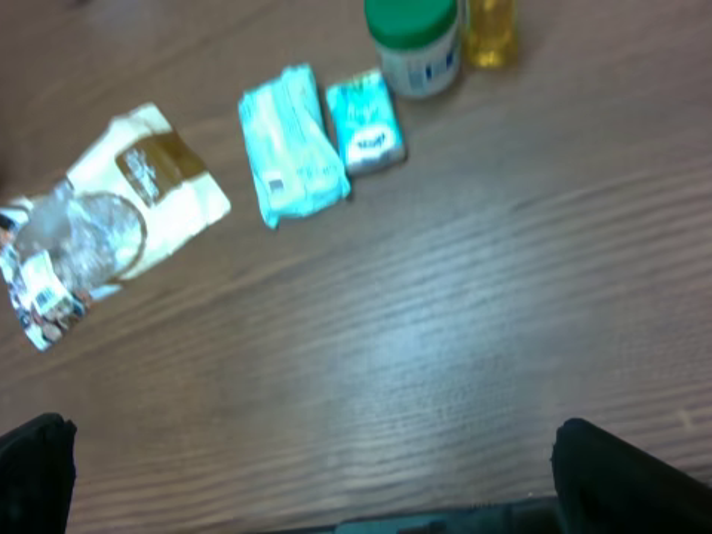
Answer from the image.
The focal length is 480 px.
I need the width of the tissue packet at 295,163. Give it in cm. 7.0 cm
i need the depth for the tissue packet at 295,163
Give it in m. 0.402 m
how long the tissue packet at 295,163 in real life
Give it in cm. 12.2 cm
